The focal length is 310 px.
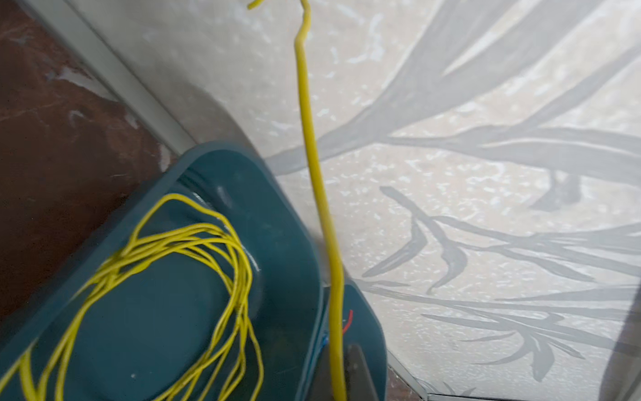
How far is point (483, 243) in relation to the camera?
317mm

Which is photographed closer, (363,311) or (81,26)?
(81,26)

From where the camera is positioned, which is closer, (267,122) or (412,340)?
(267,122)

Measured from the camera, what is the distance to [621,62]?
16.4 cm

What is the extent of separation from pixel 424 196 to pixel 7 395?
28.3 centimetres

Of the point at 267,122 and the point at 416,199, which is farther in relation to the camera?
the point at 416,199

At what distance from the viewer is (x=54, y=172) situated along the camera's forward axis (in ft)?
0.585

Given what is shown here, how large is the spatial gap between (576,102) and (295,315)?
0.253m

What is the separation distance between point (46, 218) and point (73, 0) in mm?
137

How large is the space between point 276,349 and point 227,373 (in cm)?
3.8

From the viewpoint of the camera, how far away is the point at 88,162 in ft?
0.634

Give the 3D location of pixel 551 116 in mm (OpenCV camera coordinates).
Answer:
(160, -54, 198)

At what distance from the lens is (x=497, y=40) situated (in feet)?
0.559

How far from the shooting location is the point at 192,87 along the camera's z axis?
243mm

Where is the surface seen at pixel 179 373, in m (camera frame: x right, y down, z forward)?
(-0.094, 0.108, 0.218)

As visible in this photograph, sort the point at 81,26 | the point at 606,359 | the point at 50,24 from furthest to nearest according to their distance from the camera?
the point at 606,359 → the point at 81,26 → the point at 50,24

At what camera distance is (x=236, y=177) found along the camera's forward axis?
221 mm

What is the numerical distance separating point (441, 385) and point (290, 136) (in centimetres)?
75.6

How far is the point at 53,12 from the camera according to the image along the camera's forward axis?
0.194m

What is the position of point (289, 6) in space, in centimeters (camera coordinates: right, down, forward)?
(-1.8, -11.0, 18.3)

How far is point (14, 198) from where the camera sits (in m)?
0.163

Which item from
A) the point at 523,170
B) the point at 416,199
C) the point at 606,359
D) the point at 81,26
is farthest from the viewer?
the point at 606,359

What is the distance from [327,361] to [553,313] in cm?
45.2
